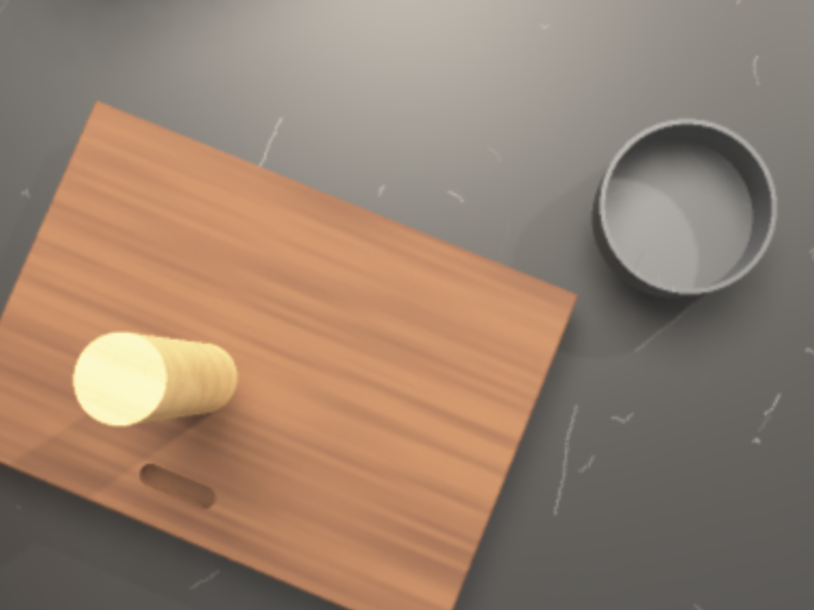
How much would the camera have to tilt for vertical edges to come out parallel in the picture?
About 85 deg
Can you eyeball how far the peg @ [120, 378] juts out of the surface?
About 6 centimeters
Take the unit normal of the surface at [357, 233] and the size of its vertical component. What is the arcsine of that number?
About 90 deg
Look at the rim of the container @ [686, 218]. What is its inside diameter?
About 4 centimeters
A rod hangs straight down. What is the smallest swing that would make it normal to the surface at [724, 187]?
About 0 deg
